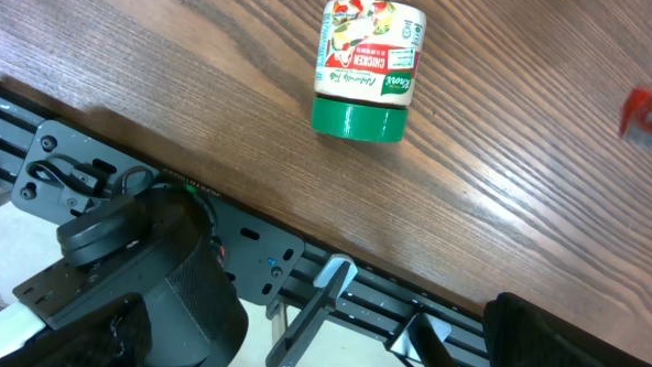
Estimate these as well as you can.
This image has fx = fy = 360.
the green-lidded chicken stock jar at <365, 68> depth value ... 21.4 centimetres
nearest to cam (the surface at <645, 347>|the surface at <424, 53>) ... the surface at <424, 53>
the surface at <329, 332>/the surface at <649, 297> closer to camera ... the surface at <329, 332>
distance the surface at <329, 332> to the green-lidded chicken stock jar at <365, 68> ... 25.0 centimetres
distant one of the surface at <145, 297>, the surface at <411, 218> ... the surface at <411, 218>
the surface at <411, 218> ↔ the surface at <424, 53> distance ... 14.1 centimetres
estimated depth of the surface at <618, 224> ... 36.4 centimetres
